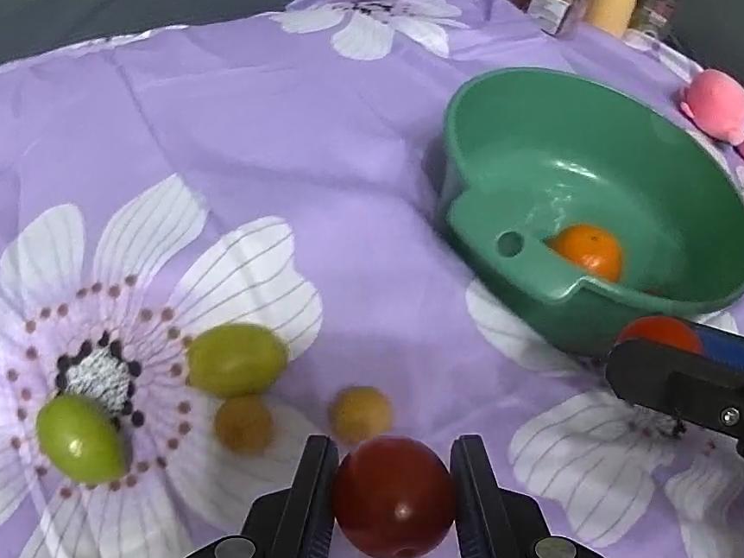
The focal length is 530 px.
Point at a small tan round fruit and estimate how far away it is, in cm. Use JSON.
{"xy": [359, 414], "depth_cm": 22.6}
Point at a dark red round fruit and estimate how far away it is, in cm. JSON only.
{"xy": [393, 491], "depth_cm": 10.2}
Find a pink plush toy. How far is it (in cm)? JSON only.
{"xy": [714, 102], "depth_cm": 51.5}
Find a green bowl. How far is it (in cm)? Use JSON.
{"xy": [546, 152], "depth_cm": 36.8}
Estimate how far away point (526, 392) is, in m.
0.240
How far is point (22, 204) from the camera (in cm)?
27.1
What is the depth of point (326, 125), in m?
0.368
